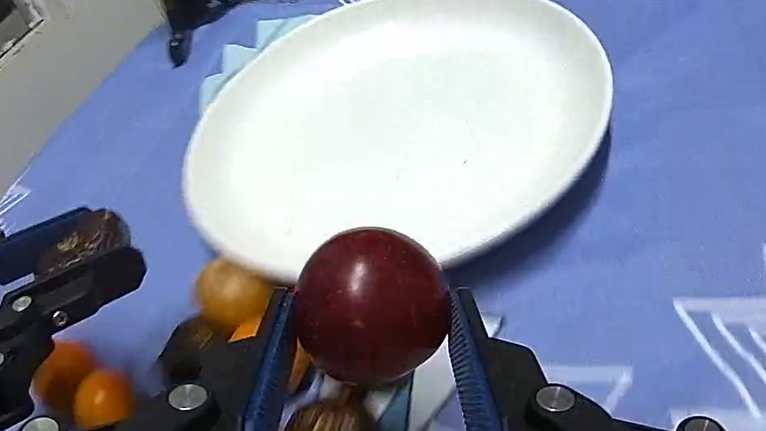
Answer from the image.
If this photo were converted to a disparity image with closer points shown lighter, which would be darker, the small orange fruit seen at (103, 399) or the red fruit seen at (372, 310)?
the small orange fruit
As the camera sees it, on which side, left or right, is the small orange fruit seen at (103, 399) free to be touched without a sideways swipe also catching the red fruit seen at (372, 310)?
left
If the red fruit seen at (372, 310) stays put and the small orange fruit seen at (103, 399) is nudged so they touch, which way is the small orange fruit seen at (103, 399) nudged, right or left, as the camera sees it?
right
